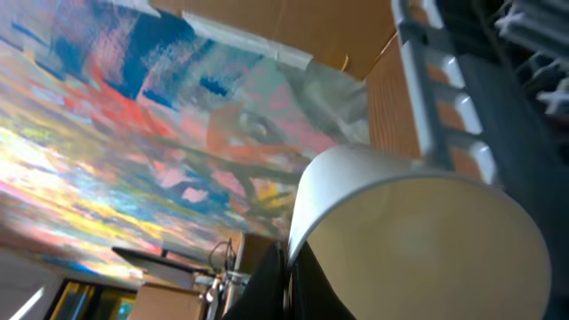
depth reading for the small cream cup at (418, 240): 13.5 cm
depth reading for the spot at pixel (270, 148): 79.1 cm
depth reading for the spot at pixel (31, 290): 306.7 cm
